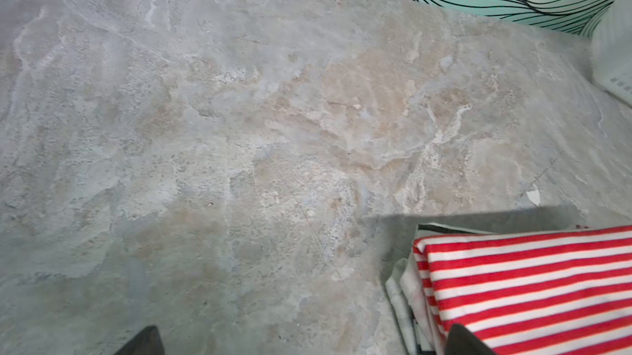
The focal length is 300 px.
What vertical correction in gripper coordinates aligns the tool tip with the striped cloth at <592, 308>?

Down by 7.5 centimeters.

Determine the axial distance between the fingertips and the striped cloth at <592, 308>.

6.9 centimeters.

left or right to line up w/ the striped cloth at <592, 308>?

Right.

